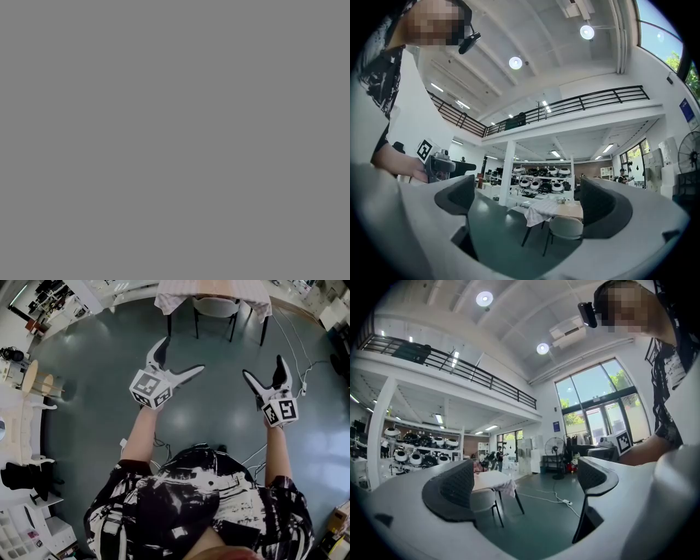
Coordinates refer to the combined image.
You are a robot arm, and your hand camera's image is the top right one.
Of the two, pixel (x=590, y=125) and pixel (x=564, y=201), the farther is pixel (x=590, y=125).
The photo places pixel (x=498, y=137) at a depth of 3.9 m.
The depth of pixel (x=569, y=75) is 3.2 m.
